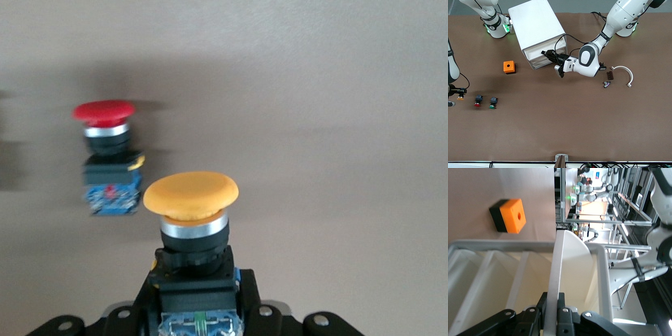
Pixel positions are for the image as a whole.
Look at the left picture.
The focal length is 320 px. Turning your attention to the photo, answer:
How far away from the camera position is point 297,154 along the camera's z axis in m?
0.248

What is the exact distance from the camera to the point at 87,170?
0.707ft

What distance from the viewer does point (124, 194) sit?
0.225 m

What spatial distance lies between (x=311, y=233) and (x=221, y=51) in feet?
0.555

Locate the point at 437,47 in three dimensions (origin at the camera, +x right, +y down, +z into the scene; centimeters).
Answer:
(15.4, -8.7, 22.6)

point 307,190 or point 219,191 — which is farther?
point 307,190

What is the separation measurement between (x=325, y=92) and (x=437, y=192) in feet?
0.456

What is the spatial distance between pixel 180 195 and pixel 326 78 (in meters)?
0.155

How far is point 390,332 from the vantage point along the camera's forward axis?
325mm

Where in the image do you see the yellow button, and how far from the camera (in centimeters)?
[192, 197], 12.7 centimeters

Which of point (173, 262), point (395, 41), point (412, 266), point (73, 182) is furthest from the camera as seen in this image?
point (412, 266)

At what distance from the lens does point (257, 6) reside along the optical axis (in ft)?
0.686

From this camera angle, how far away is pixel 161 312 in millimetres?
138

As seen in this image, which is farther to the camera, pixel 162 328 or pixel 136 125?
pixel 136 125

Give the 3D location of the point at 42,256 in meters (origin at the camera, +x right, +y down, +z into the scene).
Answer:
(-0.156, 0.076, 0.267)

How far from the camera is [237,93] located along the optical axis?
0.229 m

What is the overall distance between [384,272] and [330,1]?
0.795ft

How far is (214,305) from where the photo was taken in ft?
0.434
